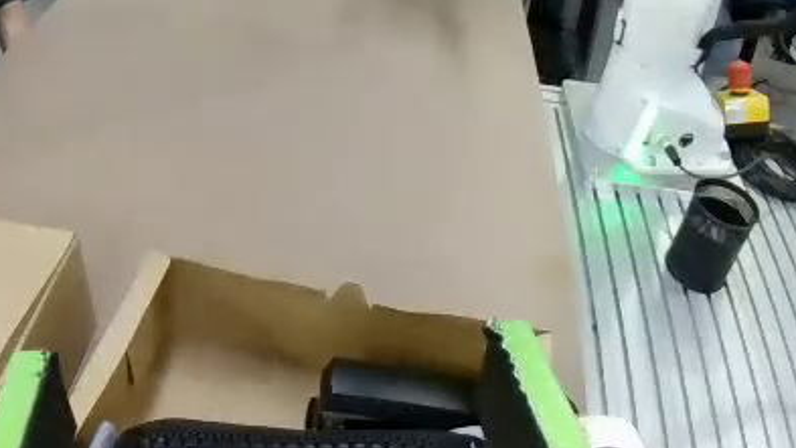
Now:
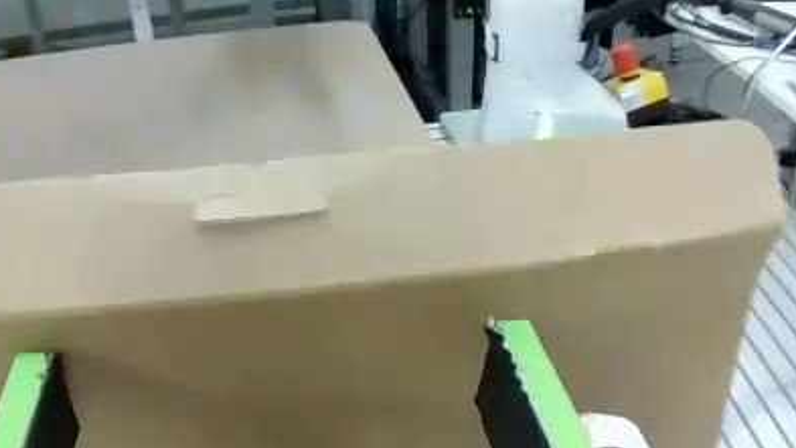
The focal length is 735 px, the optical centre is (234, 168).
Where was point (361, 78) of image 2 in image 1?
[496, 32]
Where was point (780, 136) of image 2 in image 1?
out of view
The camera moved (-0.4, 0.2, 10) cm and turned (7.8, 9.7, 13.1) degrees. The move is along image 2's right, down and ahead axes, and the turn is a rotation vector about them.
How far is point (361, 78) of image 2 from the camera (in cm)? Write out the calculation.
In image 1: (496, 32)
Lens distortion: too large to triangulate
Estimated depth ≈ 83.4 cm
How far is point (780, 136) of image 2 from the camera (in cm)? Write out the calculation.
In image 1: out of view, so can't triangulate
Estimated depth ≈ 75.8 cm
